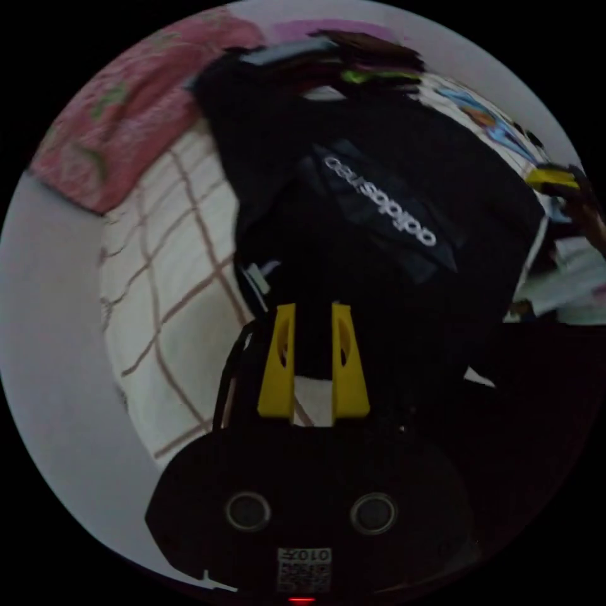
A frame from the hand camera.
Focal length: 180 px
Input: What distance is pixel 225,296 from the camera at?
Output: about 30.4 cm
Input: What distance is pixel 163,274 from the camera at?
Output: about 34.3 cm
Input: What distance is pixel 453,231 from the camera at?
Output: about 22.4 cm
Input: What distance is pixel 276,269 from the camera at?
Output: about 28.4 cm
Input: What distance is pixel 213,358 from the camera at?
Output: about 29.4 cm
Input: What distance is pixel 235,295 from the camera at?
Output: about 30.2 cm
